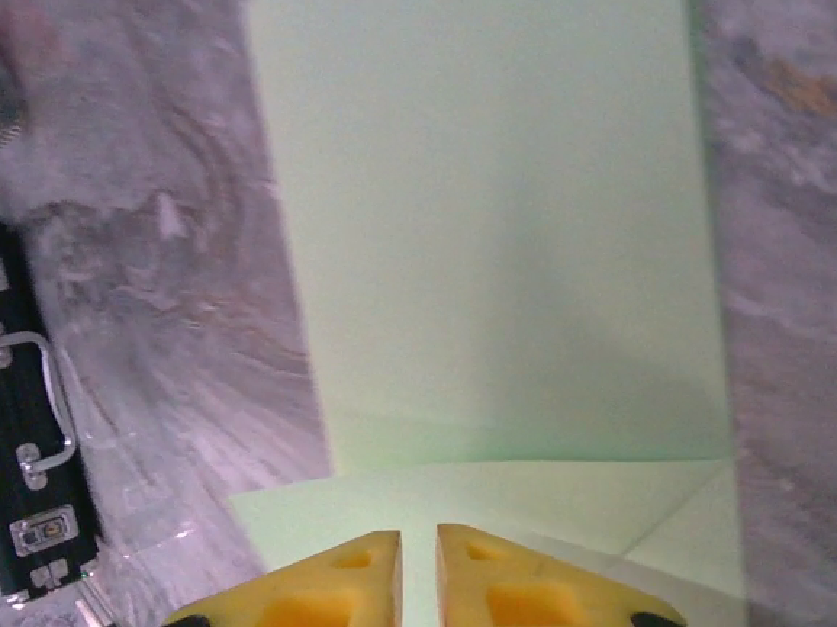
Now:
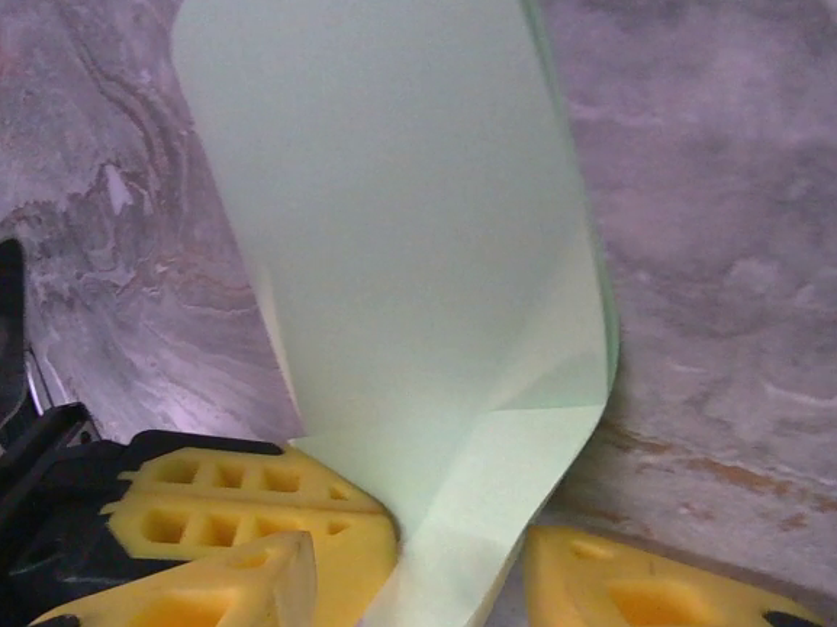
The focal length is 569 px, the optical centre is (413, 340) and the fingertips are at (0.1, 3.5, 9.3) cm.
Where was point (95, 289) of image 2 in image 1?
[129, 303]
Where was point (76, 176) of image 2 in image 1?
[124, 192]
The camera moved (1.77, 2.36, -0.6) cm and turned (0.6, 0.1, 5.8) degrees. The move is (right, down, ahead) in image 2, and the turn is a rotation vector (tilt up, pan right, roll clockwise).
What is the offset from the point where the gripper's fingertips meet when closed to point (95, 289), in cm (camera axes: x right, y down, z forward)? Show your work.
In image 1: (129, 303)
Lens distortion: small
Without the rotation = (129, 303) rotated by (-0.6, -0.1, -5.8) degrees = (126, 338)
Disparity in y = 338 - 289 = 49 px
Pixels from centre = 338 - 340 = -2 px
Depth = (focal length × move down - pixels from centre × move ahead) / disparity = (569 × 2.36 - (-2) × (-0.6)) / 49 = (1342.84 - 1.2) / 49 = 1341.64 / 49 = 27.4 cm
Right of the camera ≈ -15.6 cm
Down from the camera ≈ -2.5 cm
Offset = (right, down, depth) - fingertips = (-15.6, -2.5, 27.4) - (0.1, 3.5, 9.3) = (-15.7, -6.0, 18.1) cm
Between the fingers? no
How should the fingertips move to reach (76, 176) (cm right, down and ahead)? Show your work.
In image 1: (124, 192)
Lens distortion: small
Without the rotation = (124, 192) rotated by (-0.6, -0.1, -5.8) degrees = (110, 228)
Disparity in y = 228 - 176 = 52 px
Pixels from centre = 228 - 340 = -112 px
Depth = (focal length × move down - pixels from centre × move ahead) / disparity = (569 × 2.36 - (-112) × (-0.6)) / 52 = (1342.84 - 67.2) / 52 = 1275.64 / 52 = 24.5 cm
Right of the camera ≈ -14.8 cm
Down from the camera ≈ -7.1 cm
Offset = (right, down, depth) - fingertips = (-14.8, -7.1, 24.5) - (0.1, 3.5, 9.3) = (-14.9, -10.6, 15.2) cm
Between the fingers? no
